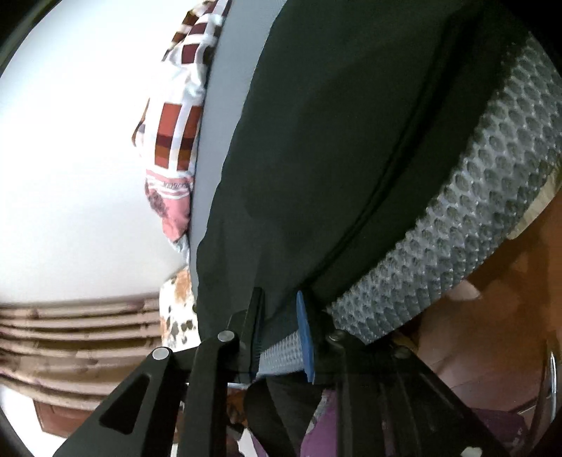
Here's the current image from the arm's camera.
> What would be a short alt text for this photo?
Gripper reaching toward black fabric
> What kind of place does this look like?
It looks like a room in a home, with fabric laid out on a raised surface above a brown floor.
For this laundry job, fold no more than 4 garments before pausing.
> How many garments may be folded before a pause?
4 garments
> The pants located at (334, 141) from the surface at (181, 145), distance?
I get 46.9 centimeters.
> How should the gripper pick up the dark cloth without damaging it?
Pinch a loose fold or edge gently and lift slowly so the cloth doesn't snag or stretch.
